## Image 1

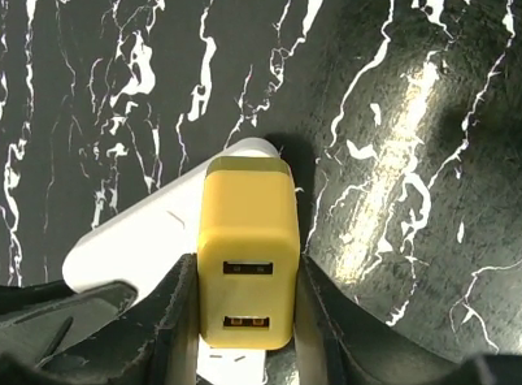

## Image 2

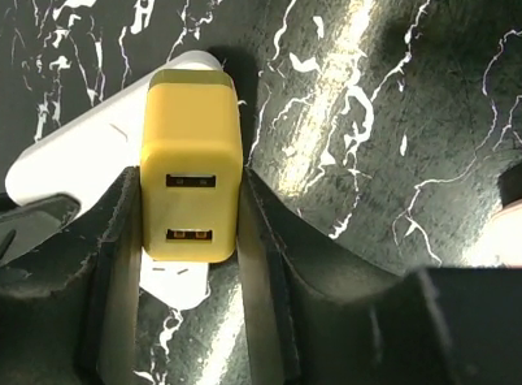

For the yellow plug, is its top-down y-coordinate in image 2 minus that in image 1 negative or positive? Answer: negative
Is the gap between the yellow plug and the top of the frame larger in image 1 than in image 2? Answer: yes
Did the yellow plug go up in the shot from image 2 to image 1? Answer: no
